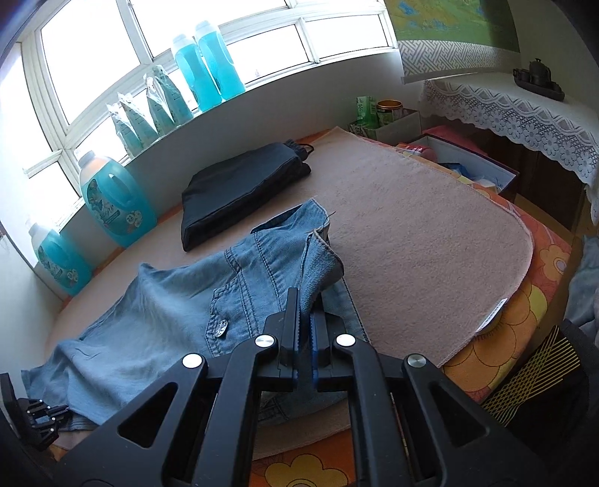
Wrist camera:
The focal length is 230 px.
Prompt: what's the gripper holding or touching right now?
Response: a blue denim garment

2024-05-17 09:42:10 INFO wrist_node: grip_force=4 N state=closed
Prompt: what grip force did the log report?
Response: The log reported a grip force of 4 N.

Prompt: Tell me the distance between the camera and the point at (333, 194). A rough figure will do. Don't use digits.
Response: Three hundred thirty-six millimetres

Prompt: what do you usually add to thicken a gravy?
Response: flour or cornstarch

Prompt: Report the depth value at the spot at (423, 232). A rough figure will do. Don't use digits.
Response: Two hundred twenty-eight millimetres

Prompt: Given 110 millimetres, is the point at (130, 307) nearer the camera than that?
Response: No

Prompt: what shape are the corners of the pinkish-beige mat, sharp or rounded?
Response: rounded

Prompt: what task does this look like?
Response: It looks like a denim garment is being folded or arranged on the mat.

